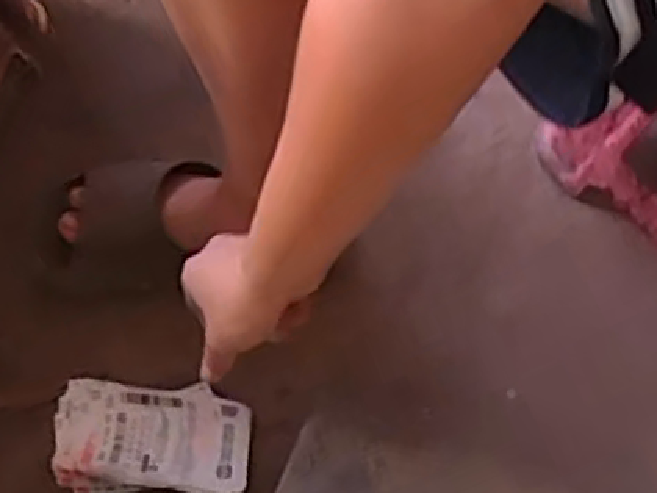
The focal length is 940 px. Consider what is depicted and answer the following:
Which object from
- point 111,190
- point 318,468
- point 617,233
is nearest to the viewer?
point 318,468

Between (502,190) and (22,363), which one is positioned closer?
(22,363)

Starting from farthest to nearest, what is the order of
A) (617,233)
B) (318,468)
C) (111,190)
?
1. (617,233)
2. (111,190)
3. (318,468)

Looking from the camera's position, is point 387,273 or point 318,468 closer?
point 318,468

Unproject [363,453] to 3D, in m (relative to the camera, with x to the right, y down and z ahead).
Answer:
(0.027, 0.159, 0.722)

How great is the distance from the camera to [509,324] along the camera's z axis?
0.857 m

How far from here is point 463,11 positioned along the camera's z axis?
401 millimetres

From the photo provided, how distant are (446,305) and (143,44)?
0.393 metres

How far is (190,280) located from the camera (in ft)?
2.084

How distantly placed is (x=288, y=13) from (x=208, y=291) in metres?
0.185

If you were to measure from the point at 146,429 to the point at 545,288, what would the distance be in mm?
379

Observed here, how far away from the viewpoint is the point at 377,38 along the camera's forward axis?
0.416m

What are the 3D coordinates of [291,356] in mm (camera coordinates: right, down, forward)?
(-32, 96, 826)

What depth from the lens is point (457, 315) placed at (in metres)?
0.860

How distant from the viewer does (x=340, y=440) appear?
0.721 m

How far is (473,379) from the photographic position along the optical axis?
0.830 meters

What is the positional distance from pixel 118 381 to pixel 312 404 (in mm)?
168

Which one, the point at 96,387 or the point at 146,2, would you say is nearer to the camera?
the point at 96,387

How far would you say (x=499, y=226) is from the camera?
0.879 meters

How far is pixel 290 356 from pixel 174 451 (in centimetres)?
12.9

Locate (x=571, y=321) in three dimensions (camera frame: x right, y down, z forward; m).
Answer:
(0.222, 0.069, 0.853)

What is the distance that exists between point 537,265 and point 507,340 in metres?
0.078

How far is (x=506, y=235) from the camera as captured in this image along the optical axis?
2.881ft
